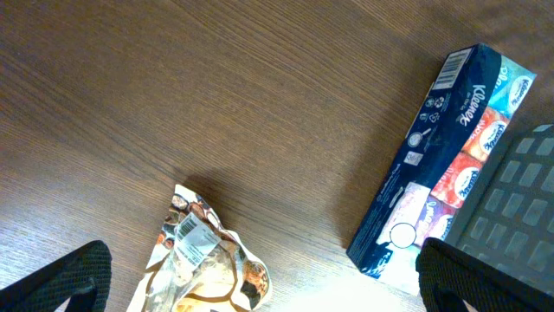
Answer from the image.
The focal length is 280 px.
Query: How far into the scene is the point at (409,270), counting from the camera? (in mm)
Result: Approximately 294 millimetres.
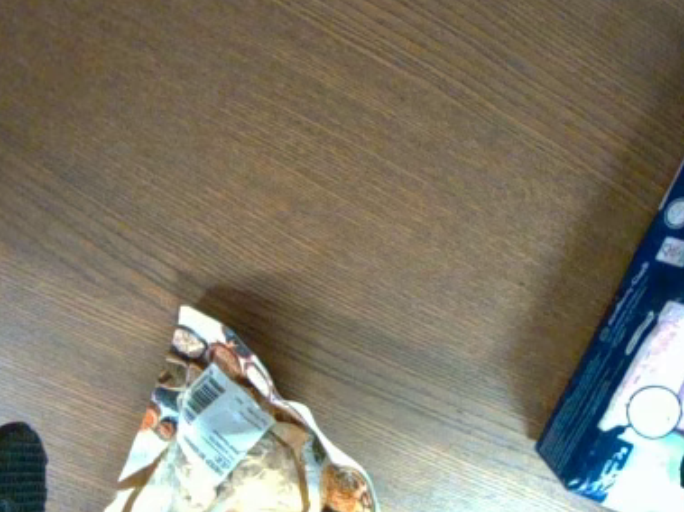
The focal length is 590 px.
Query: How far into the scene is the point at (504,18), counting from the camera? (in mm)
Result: Approximately 304 millimetres.
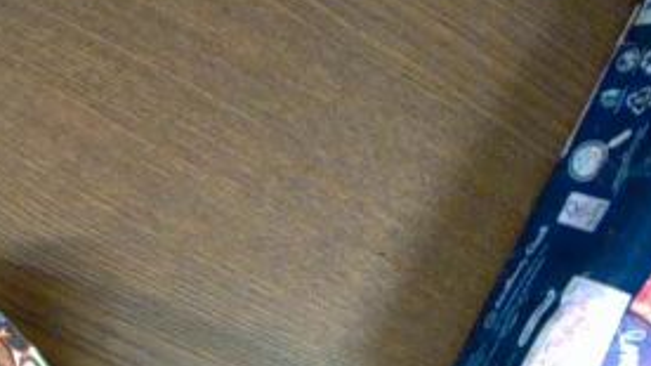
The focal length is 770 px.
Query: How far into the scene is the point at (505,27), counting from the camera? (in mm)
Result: Approximately 344 millimetres.
